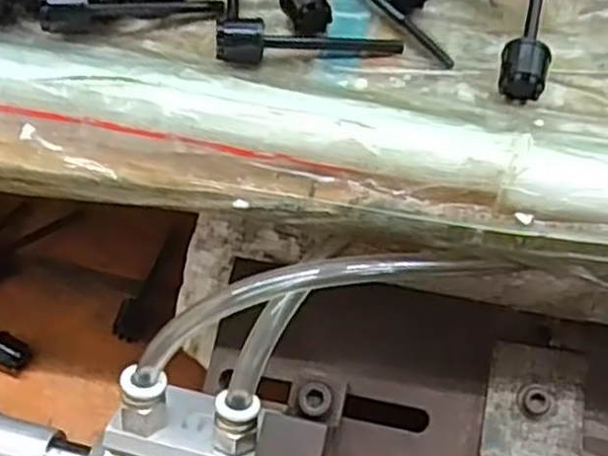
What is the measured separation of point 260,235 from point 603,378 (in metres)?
0.149

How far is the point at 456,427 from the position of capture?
0.293m

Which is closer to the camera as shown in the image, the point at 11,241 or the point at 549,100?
the point at 549,100

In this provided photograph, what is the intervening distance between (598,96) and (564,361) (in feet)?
0.323

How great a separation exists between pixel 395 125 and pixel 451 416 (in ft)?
0.405

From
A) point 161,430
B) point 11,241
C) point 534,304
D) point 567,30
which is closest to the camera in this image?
point 161,430

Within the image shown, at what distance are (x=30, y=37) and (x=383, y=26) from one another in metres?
0.125

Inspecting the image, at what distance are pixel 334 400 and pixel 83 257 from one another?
179mm

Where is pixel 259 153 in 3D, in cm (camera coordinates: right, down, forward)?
(-1.4, -2.3, 24.0)

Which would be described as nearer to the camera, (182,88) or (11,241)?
(182,88)

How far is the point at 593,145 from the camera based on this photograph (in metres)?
0.230

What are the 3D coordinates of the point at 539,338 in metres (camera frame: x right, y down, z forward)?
(0.090, 0.042, 0.297)

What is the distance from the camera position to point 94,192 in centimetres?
25.0

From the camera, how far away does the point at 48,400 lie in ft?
1.169

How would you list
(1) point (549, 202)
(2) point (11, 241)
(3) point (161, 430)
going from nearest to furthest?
(1) point (549, 202)
(3) point (161, 430)
(2) point (11, 241)

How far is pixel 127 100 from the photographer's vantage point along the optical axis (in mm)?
245

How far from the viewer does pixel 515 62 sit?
247 millimetres

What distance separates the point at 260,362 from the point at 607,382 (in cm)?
13.8

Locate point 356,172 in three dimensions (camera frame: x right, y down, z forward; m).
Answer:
(0.016, -0.017, 0.234)

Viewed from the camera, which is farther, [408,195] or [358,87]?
[358,87]

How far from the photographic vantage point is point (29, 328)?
0.371 metres

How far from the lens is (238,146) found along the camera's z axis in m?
0.241

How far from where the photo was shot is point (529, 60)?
0.810 ft
